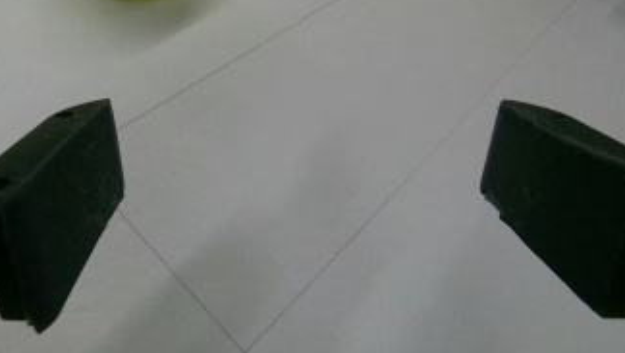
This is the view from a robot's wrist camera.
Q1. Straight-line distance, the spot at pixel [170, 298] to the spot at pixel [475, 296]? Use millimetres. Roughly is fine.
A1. distance from the spot at pixel [170, 298] to the spot at pixel [475, 296] is roughly 104 millimeters

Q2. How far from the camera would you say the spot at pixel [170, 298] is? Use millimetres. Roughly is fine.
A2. Looking through the camera, the spot at pixel [170, 298] is about 129 millimeters away.

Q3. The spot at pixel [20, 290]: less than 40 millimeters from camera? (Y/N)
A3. N.

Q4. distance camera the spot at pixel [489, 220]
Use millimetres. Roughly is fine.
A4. The distance between the lens and the spot at pixel [489, 220] is 171 millimeters.

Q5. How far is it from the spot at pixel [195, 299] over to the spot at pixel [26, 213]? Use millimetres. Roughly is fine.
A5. Straight-line distance, the spot at pixel [195, 299] to the spot at pixel [26, 213]: 77 millimeters.

